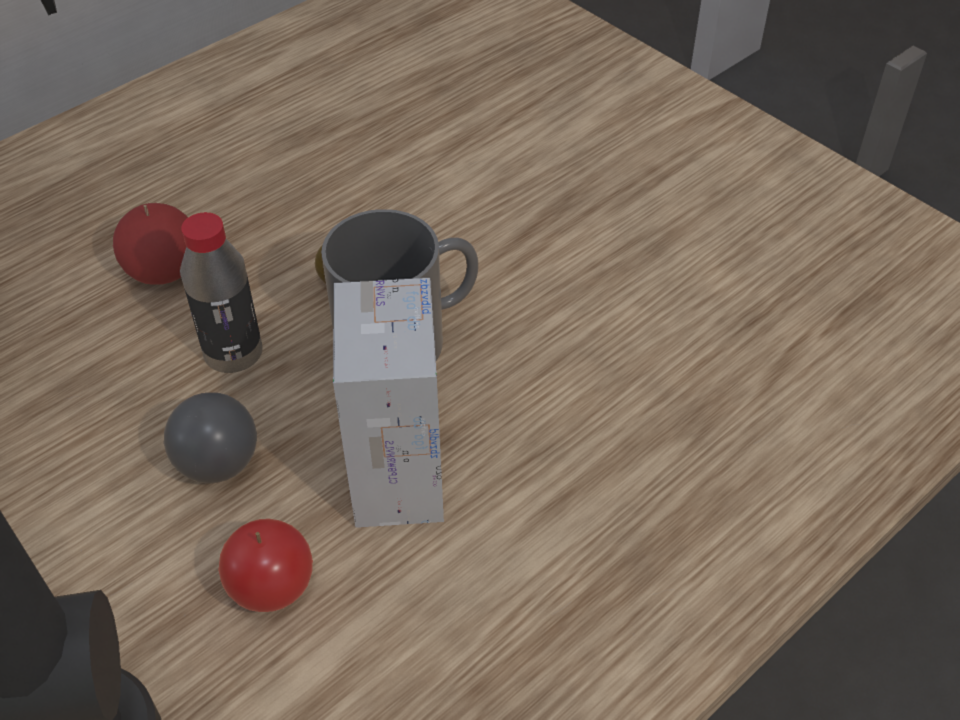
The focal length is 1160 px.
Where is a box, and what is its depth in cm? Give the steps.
Pixel: (388, 400)
Edge pixels: (337, 405), (437, 400)
Size in pixels = √((437 - 337)² + (405 - 400)²) = 100 px
Real size ≈ 6.3 cm
Depth = focal length × real size / size in pixels = 1160 × 6.3 / 100 = 73.1 cm
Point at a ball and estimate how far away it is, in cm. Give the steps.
Pixel: (210, 437)
Edge pixels: (164, 438), (256, 438)
Size in pixels = 256 - 164 = 92 px
Real size ≈ 6.4 cm
Depth = focal length × real size / size in pixels = 1160 × 6.4 / 92 = 80.7 cm
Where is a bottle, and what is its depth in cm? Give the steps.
Pixel: (219, 296)
Edge pixels: (188, 300), (248, 285)
Size in pixels = √((248 - 188)² + (300 - 285)²) = 62 px
Real size ≈ 4.6 cm
Depth = focal length × real size / size in pixels = 1160 × 4.6 / 62 = 86.1 cm
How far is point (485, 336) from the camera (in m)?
0.960
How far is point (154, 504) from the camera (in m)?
0.851
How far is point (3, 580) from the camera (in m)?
0.533
